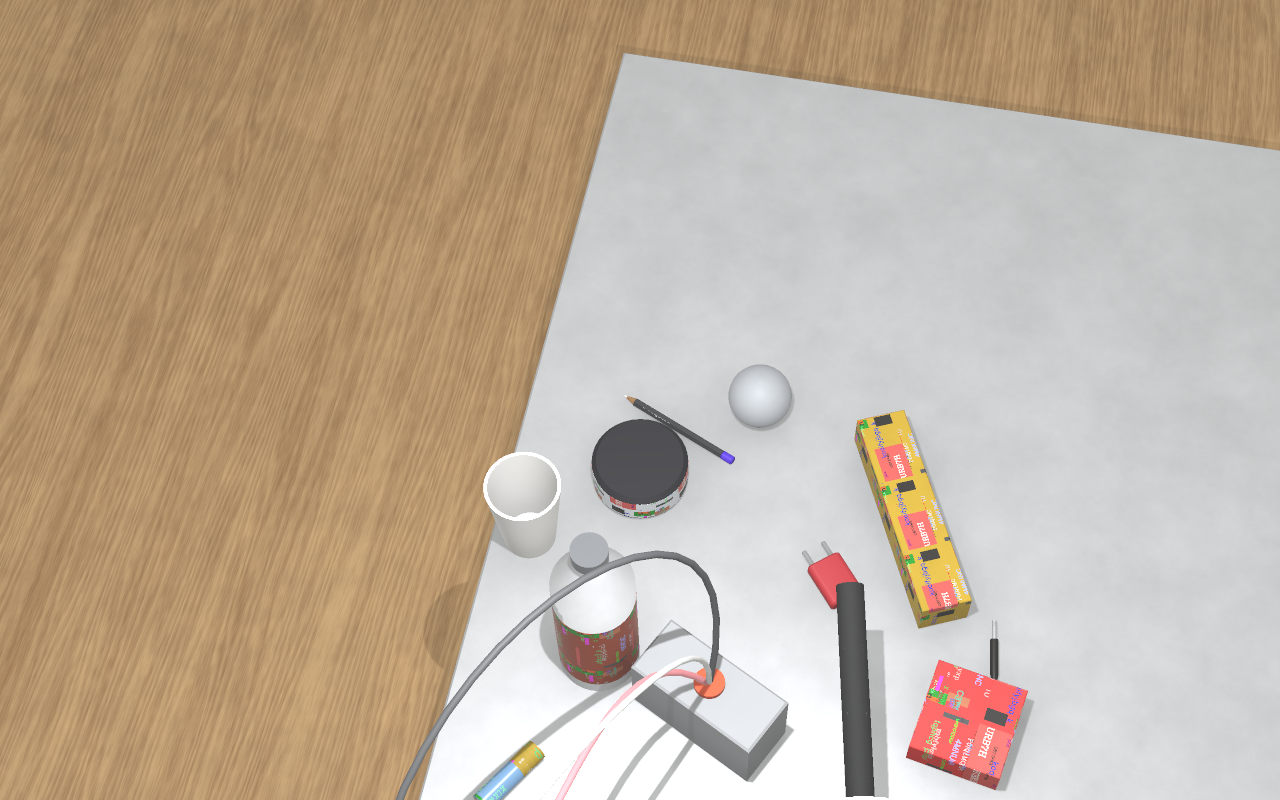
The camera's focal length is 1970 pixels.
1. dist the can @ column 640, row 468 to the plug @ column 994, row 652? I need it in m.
0.34 m.
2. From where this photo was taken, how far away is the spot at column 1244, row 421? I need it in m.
1.77 m.
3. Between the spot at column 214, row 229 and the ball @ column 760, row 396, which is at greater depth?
The spot at column 214, row 229.
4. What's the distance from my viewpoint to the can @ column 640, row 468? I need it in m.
1.72 m.
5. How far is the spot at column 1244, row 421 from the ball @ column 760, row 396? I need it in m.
0.44 m.
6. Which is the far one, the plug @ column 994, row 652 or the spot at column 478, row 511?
The spot at column 478, row 511.
